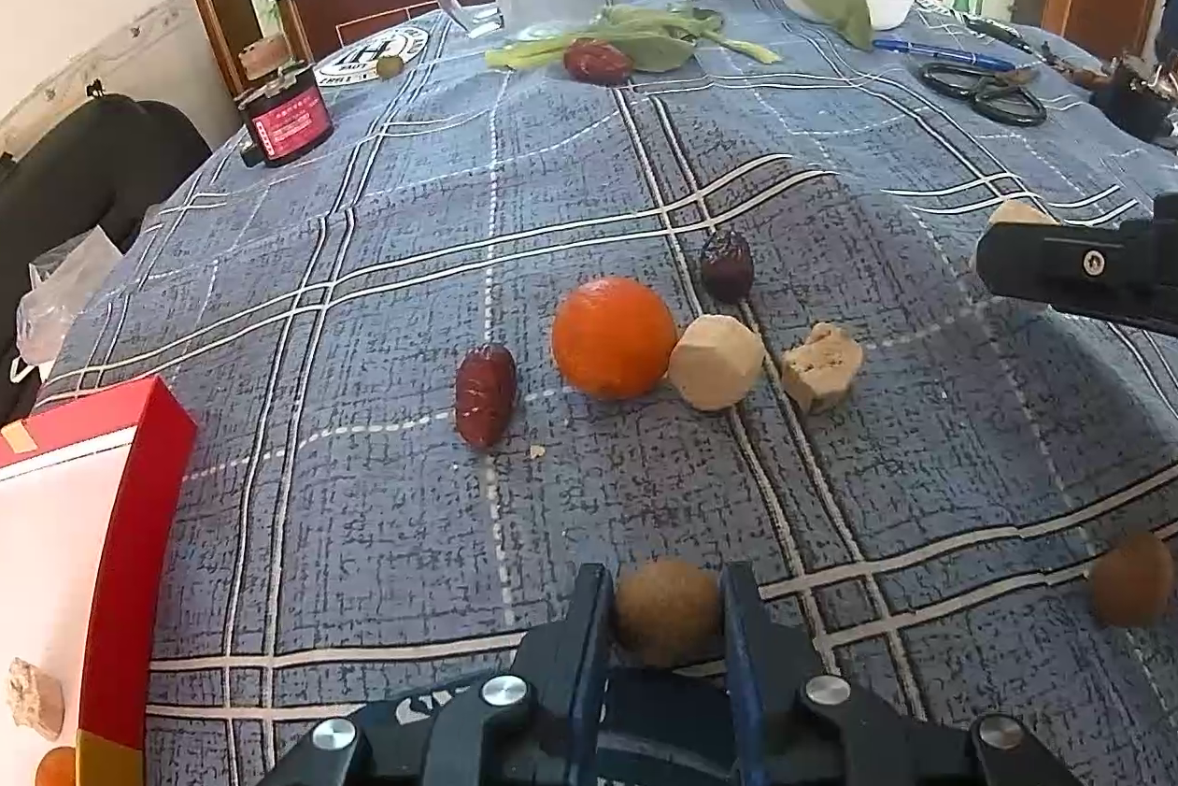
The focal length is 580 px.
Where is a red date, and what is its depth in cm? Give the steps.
Pixel: (486, 394)
Edge pixels: (454, 396), (518, 396)
Size in the image = 518 − 454 = 64 px
Real size ≈ 1.8 cm
Distance = focal length × real size / size in the image = 580 × 1.8 / 64 = 16.3 cm
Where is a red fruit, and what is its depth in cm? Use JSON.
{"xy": [595, 63], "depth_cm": 28.9}
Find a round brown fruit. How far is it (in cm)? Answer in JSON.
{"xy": [668, 611], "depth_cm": 10.8}
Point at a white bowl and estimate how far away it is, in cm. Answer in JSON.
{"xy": [898, 0], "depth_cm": 34.1}
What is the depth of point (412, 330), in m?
0.183
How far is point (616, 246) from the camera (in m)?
0.201
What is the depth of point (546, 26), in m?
0.331
